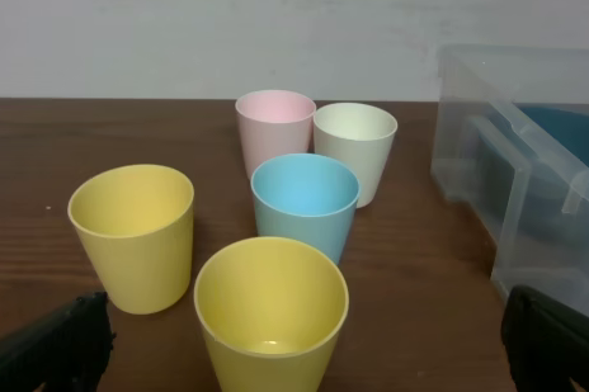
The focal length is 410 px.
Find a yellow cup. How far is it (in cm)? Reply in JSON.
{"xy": [131, 208], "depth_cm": 29.3}
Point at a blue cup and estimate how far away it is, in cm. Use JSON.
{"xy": [305, 187], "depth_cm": 32.2}
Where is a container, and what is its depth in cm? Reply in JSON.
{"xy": [568, 156], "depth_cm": 24.5}
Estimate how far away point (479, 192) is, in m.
0.386
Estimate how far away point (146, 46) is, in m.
0.551
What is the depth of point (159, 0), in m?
0.520
